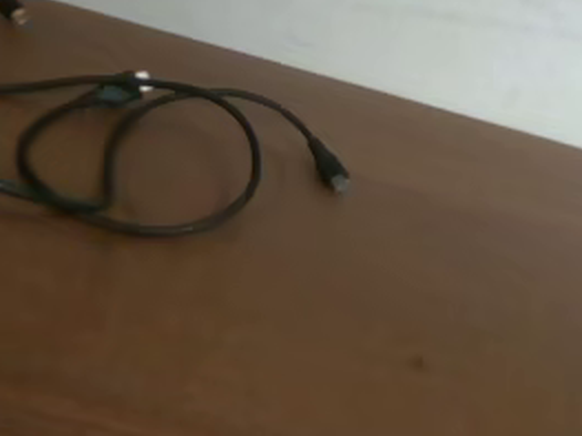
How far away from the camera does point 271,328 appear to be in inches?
14.23

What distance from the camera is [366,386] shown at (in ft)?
1.14

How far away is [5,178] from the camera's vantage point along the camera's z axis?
402 mm

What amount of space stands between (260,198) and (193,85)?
147 millimetres

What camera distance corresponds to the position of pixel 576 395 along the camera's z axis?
0.38 meters

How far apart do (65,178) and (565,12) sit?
412 mm

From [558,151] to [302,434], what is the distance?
0.41 m

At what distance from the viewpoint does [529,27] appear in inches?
22.87

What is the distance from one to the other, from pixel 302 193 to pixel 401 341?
0.13 meters

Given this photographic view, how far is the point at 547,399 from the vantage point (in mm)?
370

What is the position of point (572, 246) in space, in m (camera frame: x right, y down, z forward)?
(0.193, 0.019, 0.497)

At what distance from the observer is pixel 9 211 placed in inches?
15.00

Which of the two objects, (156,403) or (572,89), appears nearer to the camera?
(156,403)

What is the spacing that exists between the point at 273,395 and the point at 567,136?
42.1 centimetres

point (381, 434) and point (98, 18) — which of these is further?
point (98, 18)

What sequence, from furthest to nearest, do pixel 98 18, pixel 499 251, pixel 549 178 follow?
pixel 98 18 > pixel 549 178 > pixel 499 251

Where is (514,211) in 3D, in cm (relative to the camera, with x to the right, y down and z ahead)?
(15.9, -0.5, 51.5)

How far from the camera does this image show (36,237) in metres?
0.37

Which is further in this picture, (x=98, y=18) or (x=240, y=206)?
(x=98, y=18)

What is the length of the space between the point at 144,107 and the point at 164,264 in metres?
0.16

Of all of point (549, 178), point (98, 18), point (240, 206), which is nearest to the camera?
point (240, 206)

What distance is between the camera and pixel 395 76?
2.032 feet

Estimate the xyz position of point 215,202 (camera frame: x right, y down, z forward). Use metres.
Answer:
(-0.045, -0.010, 0.435)
